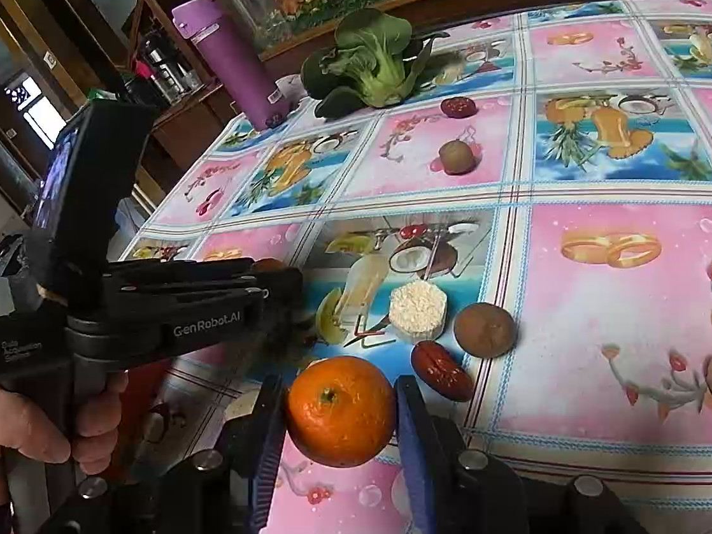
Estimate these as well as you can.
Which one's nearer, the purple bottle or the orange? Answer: the orange
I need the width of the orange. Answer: 31 mm
